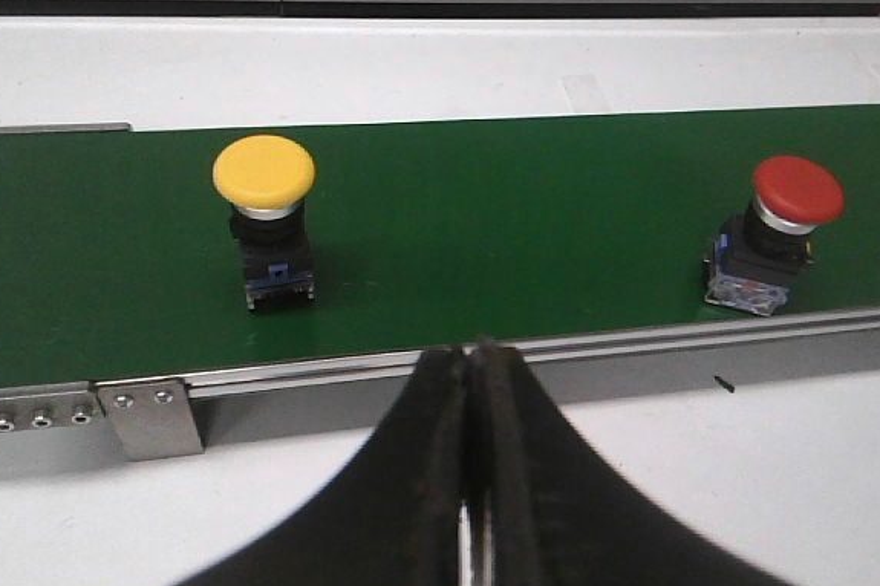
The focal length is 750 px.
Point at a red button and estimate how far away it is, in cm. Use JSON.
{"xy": [798, 190], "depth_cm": 32.5}
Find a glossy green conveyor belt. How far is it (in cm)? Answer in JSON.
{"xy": [530, 227], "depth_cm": 38.8}
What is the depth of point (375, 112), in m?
0.53
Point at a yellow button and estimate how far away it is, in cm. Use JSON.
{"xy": [264, 170], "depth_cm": 29.0}
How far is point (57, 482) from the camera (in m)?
0.34
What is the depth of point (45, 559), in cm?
32.2
